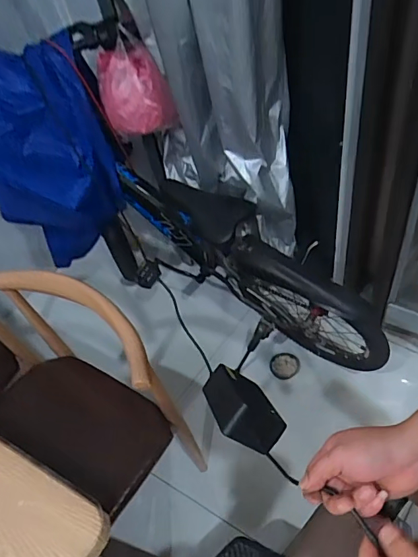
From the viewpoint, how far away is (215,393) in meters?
0.739

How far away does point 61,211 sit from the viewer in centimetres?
132.2

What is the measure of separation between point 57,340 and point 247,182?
1.935 feet

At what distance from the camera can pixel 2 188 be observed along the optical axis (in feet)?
4.080

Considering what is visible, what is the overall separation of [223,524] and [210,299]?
86.4cm

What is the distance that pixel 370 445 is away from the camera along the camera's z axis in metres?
0.381

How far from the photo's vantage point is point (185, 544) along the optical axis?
1210mm

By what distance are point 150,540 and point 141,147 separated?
1119mm

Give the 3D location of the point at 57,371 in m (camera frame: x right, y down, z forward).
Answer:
(-0.349, 0.231, 1.131)

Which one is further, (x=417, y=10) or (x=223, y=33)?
(x=417, y=10)

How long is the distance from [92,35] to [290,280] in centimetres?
70.2

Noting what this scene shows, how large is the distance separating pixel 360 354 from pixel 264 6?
893mm

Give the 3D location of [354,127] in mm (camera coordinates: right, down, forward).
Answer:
(433, -425, 1382)

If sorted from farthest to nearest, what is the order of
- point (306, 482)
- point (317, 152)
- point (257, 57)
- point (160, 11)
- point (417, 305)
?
point (417, 305) > point (317, 152) > point (257, 57) > point (160, 11) > point (306, 482)

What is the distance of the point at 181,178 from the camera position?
1.430 meters

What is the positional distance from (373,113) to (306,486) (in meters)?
1.218

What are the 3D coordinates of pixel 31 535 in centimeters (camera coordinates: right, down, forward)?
(-23.7, 34.9, 60.6)

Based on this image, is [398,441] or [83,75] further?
[83,75]

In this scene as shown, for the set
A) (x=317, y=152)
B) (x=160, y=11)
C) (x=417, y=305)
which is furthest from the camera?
(x=417, y=305)

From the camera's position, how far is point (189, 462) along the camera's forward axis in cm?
130.5

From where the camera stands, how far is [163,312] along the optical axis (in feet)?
5.912

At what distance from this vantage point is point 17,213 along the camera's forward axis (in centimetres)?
131.8

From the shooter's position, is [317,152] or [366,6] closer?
[366,6]
